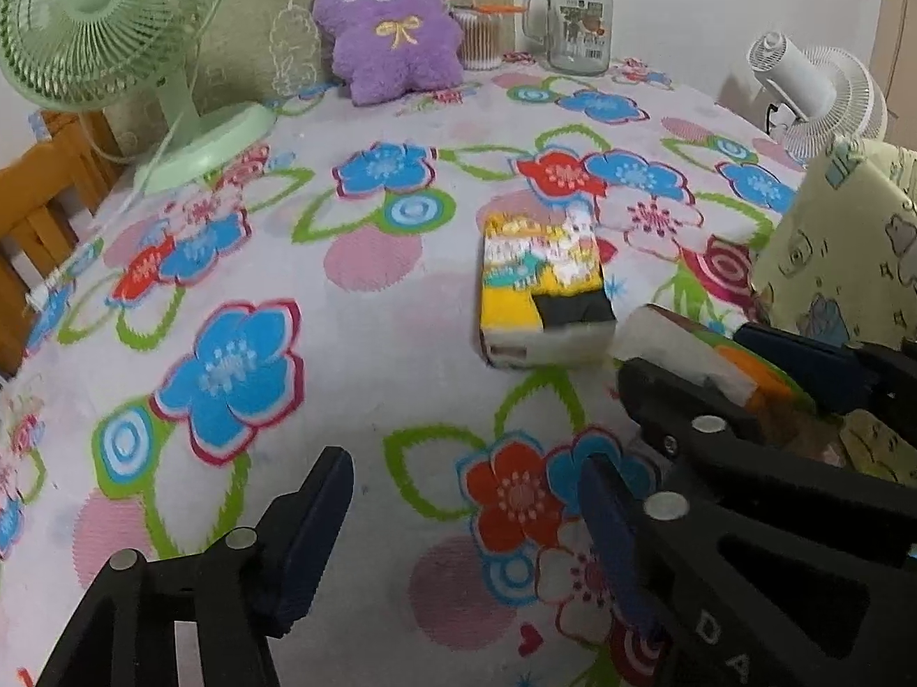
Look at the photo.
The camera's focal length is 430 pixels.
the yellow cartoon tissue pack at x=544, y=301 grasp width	0.049 m.
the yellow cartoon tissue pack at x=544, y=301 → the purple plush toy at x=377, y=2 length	0.372 m.
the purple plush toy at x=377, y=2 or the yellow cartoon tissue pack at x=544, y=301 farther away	The purple plush toy.
